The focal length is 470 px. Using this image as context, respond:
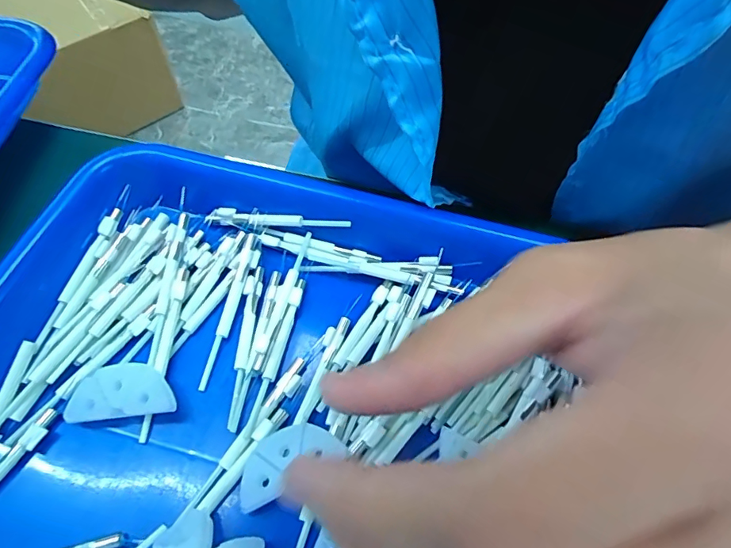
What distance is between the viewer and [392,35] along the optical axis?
6.38 inches

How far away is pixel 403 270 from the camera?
0.21 meters

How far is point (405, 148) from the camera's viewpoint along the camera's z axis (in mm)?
205

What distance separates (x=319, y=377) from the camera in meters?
0.19

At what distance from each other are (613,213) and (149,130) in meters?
1.20

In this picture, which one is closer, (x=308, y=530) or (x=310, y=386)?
(x=308, y=530)

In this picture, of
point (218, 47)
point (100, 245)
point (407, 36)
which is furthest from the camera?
point (218, 47)

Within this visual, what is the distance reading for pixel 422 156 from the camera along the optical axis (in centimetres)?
18.6

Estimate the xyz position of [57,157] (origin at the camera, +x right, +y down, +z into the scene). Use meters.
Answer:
(-0.169, -0.064, 0.258)

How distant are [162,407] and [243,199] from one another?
0.10 metres

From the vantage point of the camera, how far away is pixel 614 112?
0.16 meters

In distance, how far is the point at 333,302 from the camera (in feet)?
0.68

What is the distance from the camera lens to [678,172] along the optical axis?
0.615 feet

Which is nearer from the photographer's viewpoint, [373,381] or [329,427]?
[373,381]

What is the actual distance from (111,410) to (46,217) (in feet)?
0.29

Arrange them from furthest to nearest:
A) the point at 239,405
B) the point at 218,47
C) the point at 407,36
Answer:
the point at 218,47
the point at 239,405
the point at 407,36

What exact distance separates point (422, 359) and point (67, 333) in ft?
0.50

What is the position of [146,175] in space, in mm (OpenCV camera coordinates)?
(-105, -47, 224)

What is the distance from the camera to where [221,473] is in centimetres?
16.9

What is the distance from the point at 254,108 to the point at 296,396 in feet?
3.95

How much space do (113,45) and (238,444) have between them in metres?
1.14

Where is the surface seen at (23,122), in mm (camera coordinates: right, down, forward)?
(-180, -80, 247)

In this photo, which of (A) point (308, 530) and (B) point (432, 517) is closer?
(B) point (432, 517)
